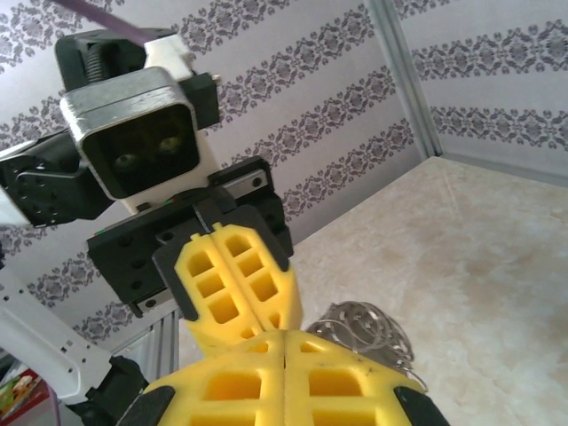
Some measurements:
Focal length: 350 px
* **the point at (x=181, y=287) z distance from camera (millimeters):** 144
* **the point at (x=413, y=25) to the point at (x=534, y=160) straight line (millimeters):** 352
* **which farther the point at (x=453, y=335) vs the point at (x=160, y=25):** point at (x=160, y=25)
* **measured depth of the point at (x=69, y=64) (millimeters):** 205
